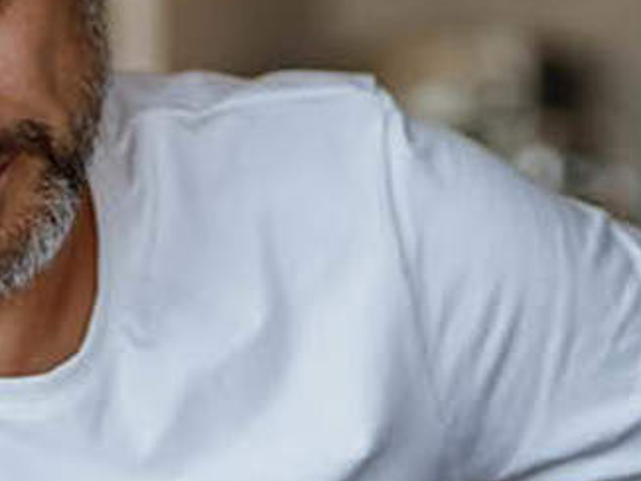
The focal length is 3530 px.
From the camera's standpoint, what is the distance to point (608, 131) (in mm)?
5475

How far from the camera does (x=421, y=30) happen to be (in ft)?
18.3

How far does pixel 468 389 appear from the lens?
1863mm

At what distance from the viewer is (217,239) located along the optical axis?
1.85m

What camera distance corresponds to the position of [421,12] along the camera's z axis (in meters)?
5.61

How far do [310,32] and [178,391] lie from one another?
12.8 feet

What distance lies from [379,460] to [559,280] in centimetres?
14

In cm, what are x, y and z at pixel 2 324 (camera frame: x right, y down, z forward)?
(-16, 4, 180)

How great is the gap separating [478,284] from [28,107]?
284 millimetres

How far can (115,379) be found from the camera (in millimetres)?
1796

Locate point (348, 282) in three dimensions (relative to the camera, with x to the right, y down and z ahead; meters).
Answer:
(0.01, 0.02, 1.84)

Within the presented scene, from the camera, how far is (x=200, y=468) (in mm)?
1792

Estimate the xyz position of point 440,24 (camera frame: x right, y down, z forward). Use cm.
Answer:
(19, -34, 559)

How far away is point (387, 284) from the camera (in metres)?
1.83

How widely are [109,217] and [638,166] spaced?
364 centimetres

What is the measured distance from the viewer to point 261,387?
1814 millimetres
